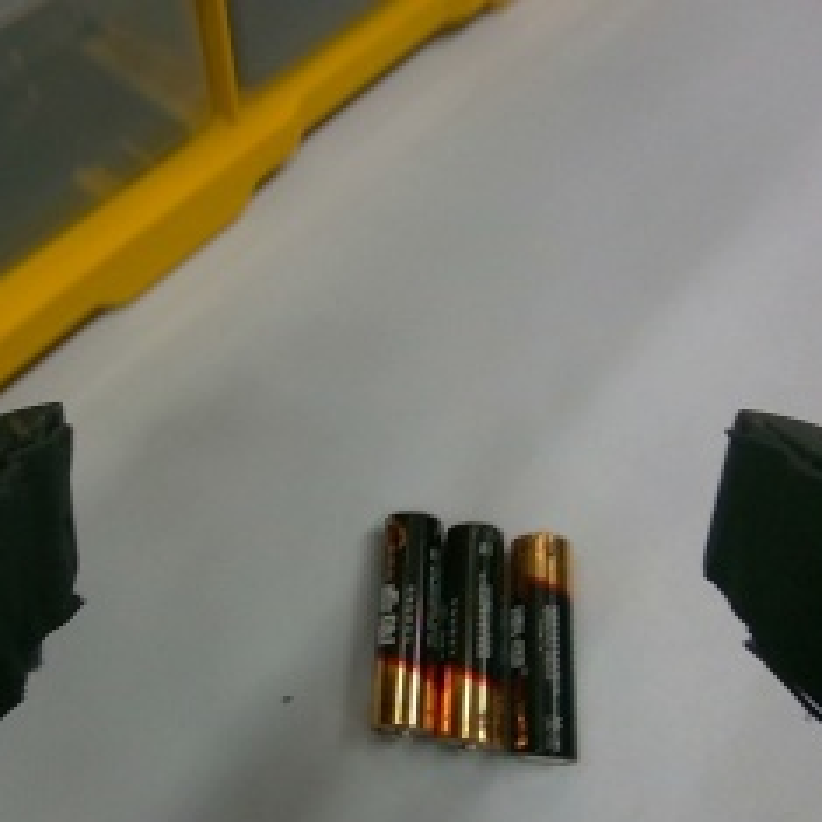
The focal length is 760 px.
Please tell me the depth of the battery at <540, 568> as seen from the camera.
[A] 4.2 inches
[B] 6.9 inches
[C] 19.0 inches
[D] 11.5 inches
B

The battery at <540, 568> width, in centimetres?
1.4 centimetres

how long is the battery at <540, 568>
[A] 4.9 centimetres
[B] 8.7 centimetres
A

